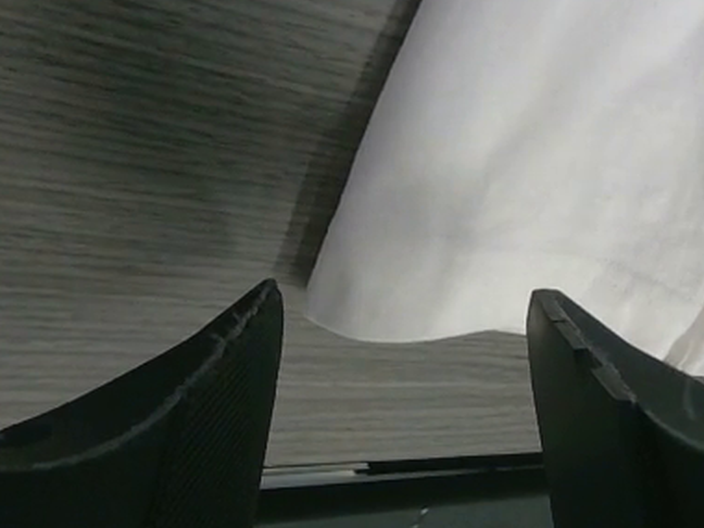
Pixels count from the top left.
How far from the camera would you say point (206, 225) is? 0.156 m
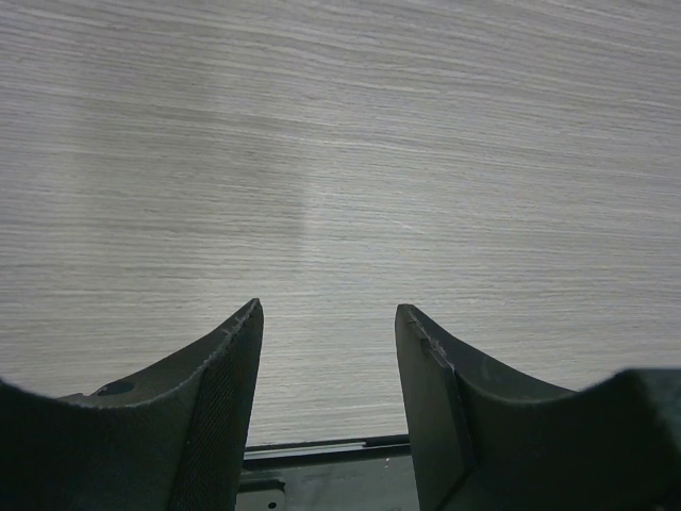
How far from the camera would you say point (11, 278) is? 0.236 m
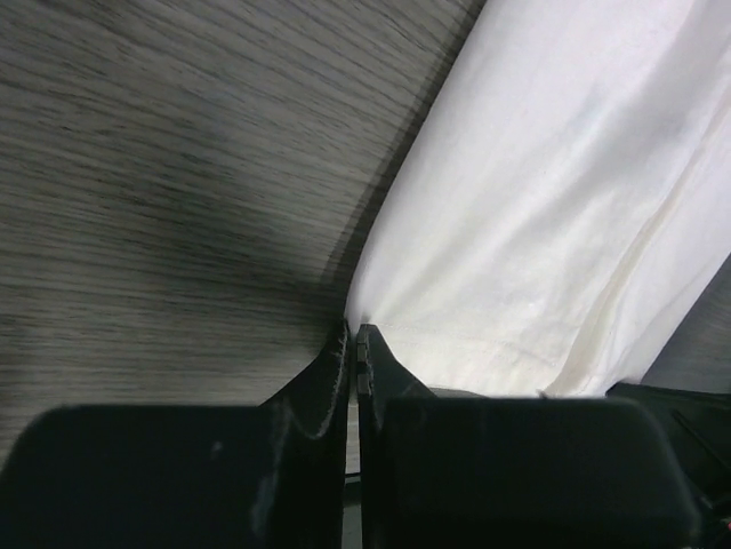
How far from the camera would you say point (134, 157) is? 0.096 m
